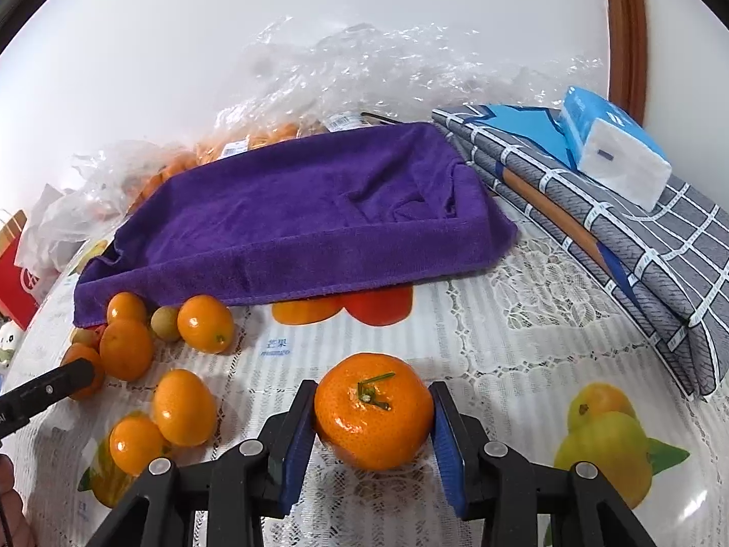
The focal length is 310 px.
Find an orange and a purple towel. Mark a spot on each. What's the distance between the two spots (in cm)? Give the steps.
Orange: pixel (374, 409), depth ≈ 9.3 cm
Purple towel: pixel (377, 206), depth ≈ 22.6 cm
Difference across the image ≈ 10.9 cm
Depth difference = 22.6 - 9.3 = 13.3 cm
Total distance = √(difference across the image² + depth difference²) = √(10.9² + 13.3²) = 17.2 cm
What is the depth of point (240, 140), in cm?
36.3
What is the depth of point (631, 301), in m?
0.133
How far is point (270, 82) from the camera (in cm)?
35.8
